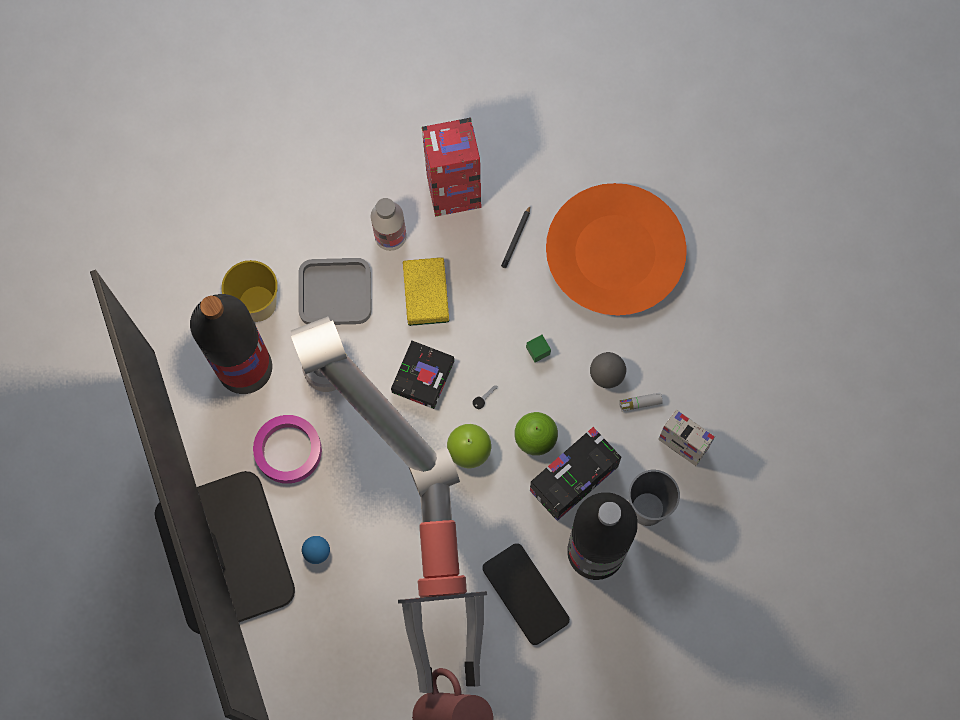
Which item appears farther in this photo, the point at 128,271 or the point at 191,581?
the point at 128,271

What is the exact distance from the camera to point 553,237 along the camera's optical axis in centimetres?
255.9

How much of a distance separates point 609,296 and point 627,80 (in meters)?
0.384

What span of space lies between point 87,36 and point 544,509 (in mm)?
1112

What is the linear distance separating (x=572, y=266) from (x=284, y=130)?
53.1 centimetres

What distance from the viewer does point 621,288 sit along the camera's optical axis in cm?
255.0

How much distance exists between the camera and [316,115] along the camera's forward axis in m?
2.644

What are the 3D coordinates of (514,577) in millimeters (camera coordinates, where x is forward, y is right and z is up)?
(2417, 52, -330)

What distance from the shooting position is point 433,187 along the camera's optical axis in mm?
2473

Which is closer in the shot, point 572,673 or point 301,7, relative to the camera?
point 572,673

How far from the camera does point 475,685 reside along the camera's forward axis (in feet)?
7.333

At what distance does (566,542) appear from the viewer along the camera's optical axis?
96.06 inches

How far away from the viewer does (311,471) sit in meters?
2.464

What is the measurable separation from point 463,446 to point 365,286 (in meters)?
0.325

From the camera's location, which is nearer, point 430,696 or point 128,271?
point 430,696

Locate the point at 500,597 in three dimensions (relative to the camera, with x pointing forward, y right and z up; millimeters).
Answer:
(2411, 31, -359)

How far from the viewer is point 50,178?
2.617m
